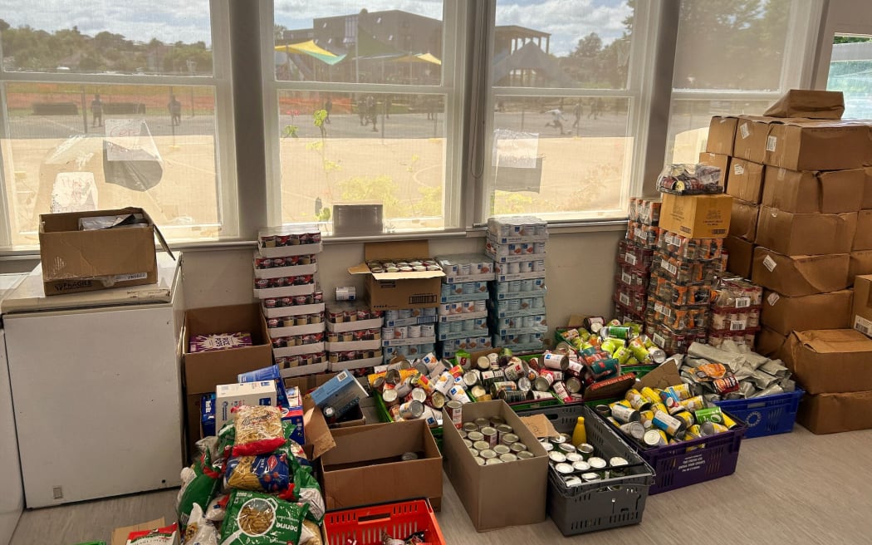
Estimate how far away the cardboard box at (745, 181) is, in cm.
406.6
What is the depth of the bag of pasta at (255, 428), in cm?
233.4
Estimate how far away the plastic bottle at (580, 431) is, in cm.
320.3
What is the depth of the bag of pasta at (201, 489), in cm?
233.0
